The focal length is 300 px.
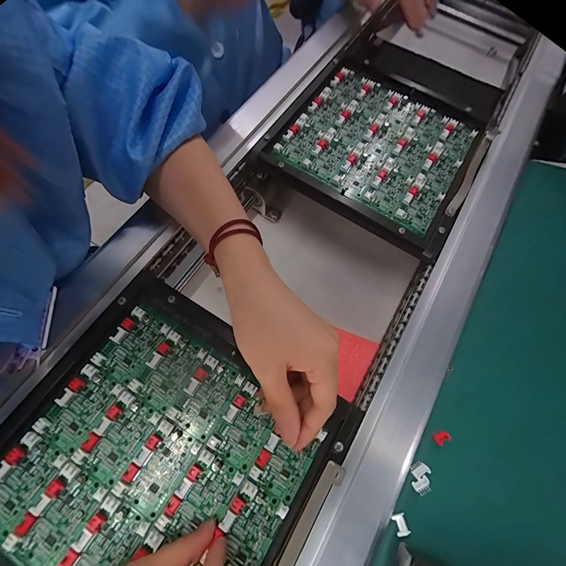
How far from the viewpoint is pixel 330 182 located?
0.323m

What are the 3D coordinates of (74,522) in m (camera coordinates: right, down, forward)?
(-0.149, 0.171, 0.213)

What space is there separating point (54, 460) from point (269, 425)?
164 millimetres

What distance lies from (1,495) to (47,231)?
19.4cm

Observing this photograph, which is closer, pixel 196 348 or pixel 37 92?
pixel 37 92

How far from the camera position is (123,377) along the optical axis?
250 mm

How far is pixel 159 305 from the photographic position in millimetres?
271

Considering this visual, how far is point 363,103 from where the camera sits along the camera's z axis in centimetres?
34.5

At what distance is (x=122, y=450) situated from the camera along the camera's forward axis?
9.09 inches

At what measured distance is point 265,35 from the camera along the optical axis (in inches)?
18.27

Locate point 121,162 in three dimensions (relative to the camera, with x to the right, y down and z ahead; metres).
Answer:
(-0.126, -0.093, 0.232)

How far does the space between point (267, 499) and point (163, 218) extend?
0.259 metres

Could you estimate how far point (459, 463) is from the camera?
66.5cm

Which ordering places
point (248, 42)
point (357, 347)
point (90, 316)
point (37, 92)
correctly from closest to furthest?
point (37, 92), point (90, 316), point (357, 347), point (248, 42)

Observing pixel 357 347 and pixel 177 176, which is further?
pixel 357 347

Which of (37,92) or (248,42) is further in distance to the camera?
(248,42)

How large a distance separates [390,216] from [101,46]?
0.274 metres

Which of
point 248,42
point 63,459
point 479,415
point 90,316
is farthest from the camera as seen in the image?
point 479,415

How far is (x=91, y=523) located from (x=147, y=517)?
37mm

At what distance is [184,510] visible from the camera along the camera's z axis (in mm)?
219

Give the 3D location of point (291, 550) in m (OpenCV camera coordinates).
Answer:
(0.006, 0.185, 0.206)

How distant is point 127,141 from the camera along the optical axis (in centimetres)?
21.5

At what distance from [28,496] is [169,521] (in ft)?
0.342
